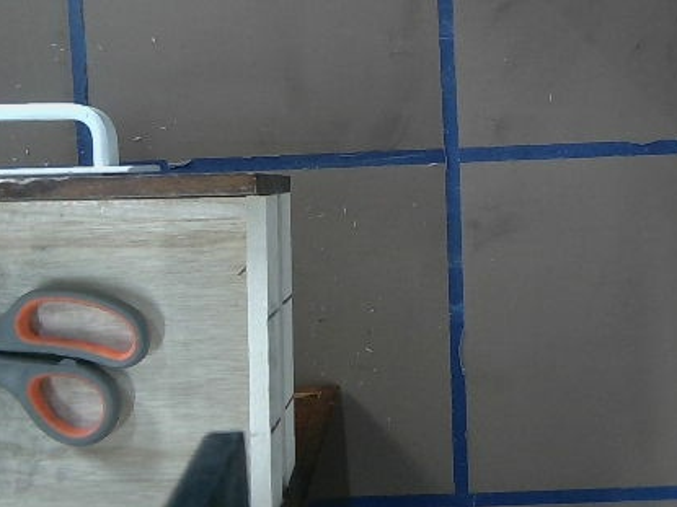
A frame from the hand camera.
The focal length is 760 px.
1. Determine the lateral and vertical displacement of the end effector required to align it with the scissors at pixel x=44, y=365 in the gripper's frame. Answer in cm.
In gripper coordinates, pointing the fingers straight at the scissors at pixel x=44, y=365 calls for a shift of 20.0 centimetres to the left and 6.2 centimetres down.
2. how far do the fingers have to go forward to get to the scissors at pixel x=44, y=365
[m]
0.212 metres or so.
